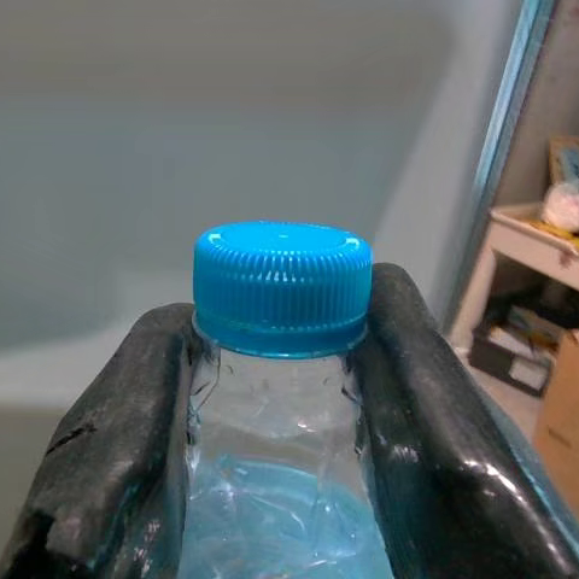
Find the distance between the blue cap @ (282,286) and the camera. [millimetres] Somewhere near 69 millimetres.
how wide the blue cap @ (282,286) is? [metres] Approximately 0.028 metres.
